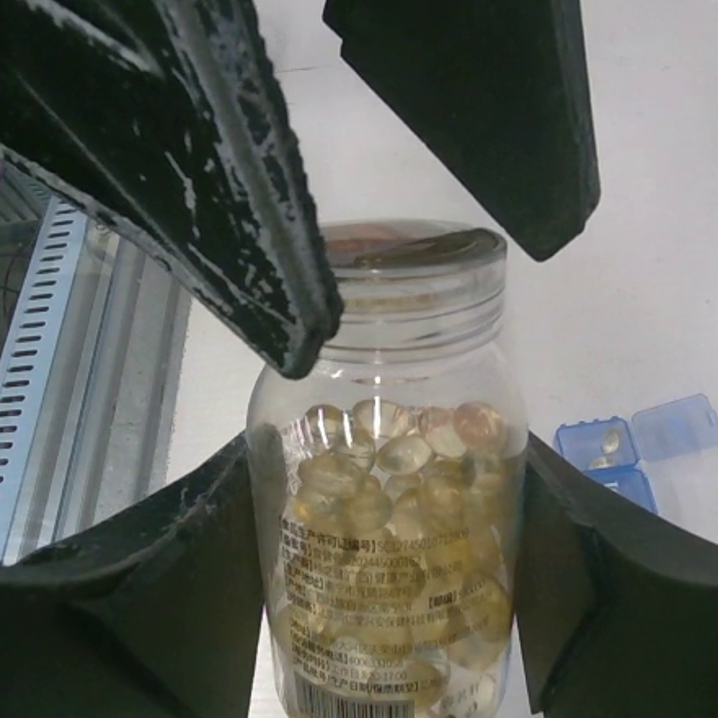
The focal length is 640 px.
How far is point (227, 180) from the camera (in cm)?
6.9
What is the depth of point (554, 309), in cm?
39.3
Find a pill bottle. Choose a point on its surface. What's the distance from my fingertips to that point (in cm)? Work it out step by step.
Where the fingertips would meet: pixel (391, 437), depth ~ 14.9 cm
Pill bottle: pixel (389, 456), depth ~ 9.4 cm
Forward = object depth - fingertip depth = 9.4 - 14.9 = -5.5 cm
Right of the fingertips ~ 0.0 cm
Down from the fingertips ~ -0.4 cm
Straight-line distance = sqrt(forward**2 + right**2 + down**2) = sqrt((-5.5)**2 + 0.0**2 + (-0.4)**2) = 5.5 cm
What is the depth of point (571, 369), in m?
0.374
